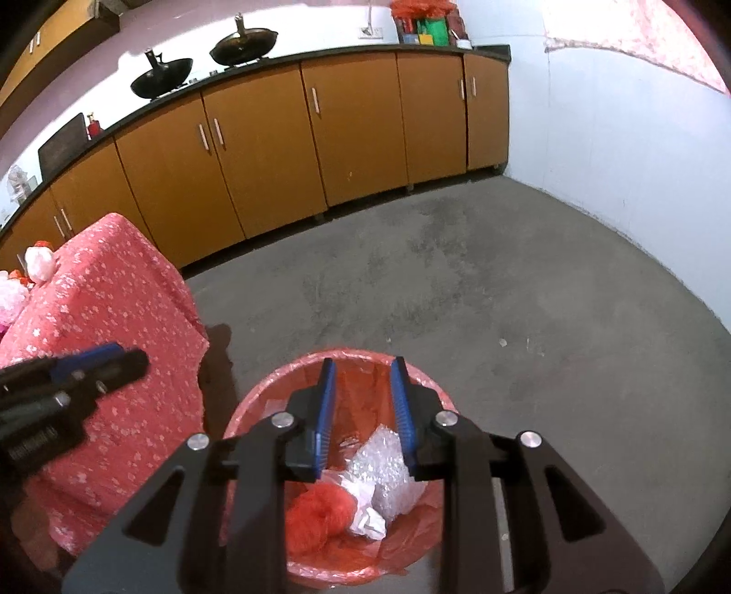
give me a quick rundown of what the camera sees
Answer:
A kitchen-like room with a grey floor, white walls and a row of brown cabinets under a dark countertop with pans on it. A red patterned cloth hangs on the left, with part of another black gripper or arm in front of it. Below the camera's gripper is a round bin with a red liner holding crumpled red, white and clear material.
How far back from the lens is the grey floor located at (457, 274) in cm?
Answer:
85 cm
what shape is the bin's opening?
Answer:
round
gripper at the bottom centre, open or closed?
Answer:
open
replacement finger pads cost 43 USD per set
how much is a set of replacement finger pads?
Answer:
43 USD
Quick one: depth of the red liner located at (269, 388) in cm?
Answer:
33 cm
